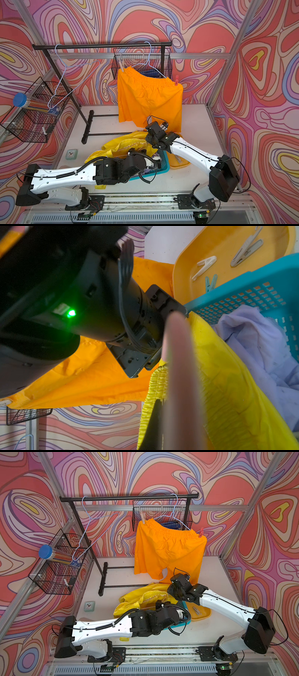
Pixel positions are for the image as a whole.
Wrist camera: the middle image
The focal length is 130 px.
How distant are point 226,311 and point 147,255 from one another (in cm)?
56.7

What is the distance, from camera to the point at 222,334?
0.638 feet

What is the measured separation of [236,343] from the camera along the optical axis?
18.3 centimetres

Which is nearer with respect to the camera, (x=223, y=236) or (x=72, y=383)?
(x=223, y=236)

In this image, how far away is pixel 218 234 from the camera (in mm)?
274

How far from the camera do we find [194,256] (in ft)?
1.12

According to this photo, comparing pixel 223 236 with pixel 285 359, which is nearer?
pixel 285 359

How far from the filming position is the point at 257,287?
160 millimetres

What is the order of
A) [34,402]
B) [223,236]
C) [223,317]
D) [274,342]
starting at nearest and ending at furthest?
[274,342]
[223,317]
[223,236]
[34,402]

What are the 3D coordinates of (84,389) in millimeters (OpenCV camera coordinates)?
(-203, 152, 422)

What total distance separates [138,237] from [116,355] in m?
0.76

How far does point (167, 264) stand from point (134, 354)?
32.9 cm

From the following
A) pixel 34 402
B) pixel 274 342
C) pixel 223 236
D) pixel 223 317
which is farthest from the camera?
pixel 34 402

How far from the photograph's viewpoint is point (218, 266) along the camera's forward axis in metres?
0.30

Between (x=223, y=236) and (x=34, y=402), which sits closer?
(x=223, y=236)

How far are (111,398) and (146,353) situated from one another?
1.349ft

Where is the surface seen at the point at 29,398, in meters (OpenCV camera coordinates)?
(-0.289, 0.138, 0.334)

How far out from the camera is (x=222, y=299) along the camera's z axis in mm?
202

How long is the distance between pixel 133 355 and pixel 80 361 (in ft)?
0.83

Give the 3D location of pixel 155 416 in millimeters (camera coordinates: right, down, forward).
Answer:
(4, 44, 75)

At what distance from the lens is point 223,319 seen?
0.613 ft

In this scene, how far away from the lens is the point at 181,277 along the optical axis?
36.2 cm

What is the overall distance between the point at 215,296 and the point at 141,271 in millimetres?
206
